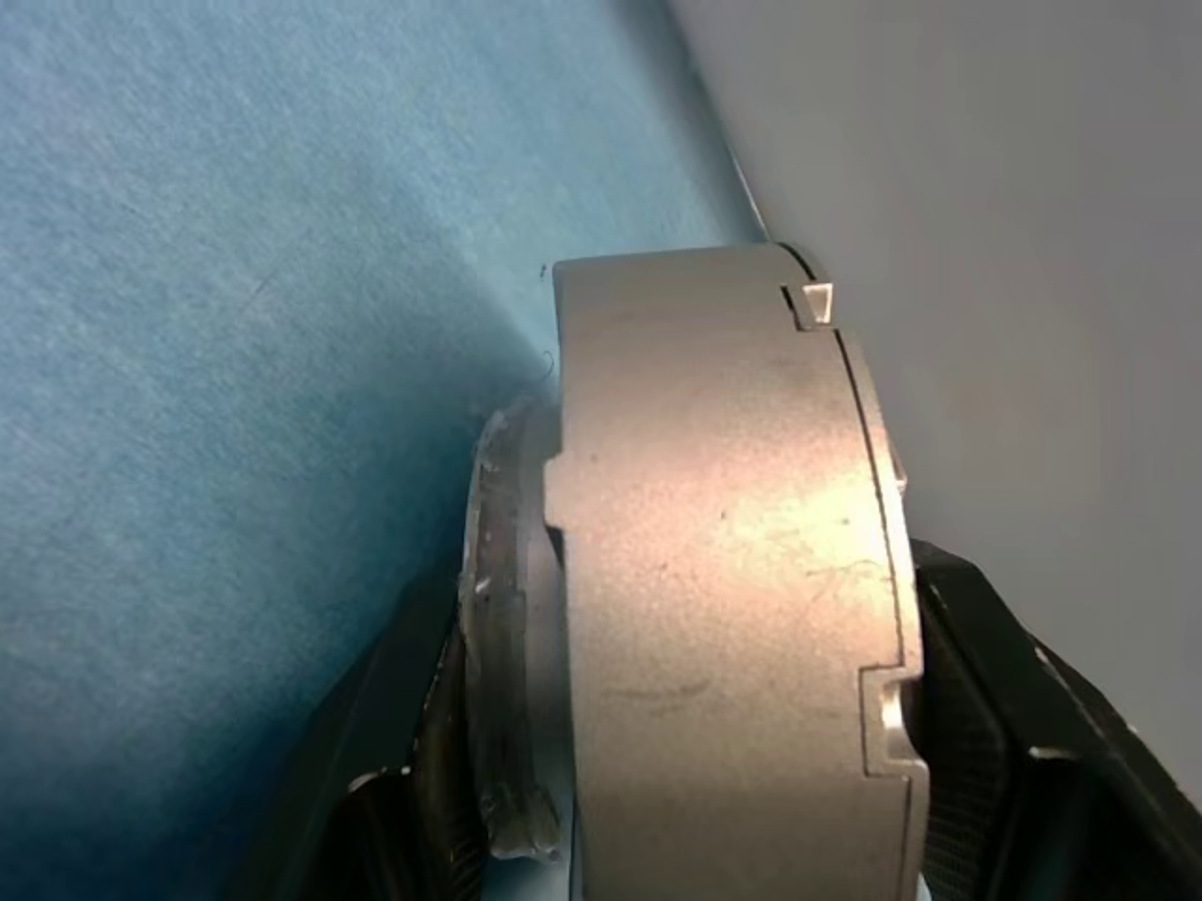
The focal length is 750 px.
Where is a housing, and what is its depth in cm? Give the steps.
Location: (724, 580)
Edge pixels: (566, 598), (910, 563)
Span in the image = sqrt((910 - 566)^2 + (598 - 563)^2) = 346 px
True span ≈ 3.1 cm
Distance = focal length * true span / span in the image = 750 * 3.1 / 346 = 6.7 cm
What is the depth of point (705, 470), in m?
0.067
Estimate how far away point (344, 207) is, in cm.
11.1
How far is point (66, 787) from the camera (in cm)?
6.6
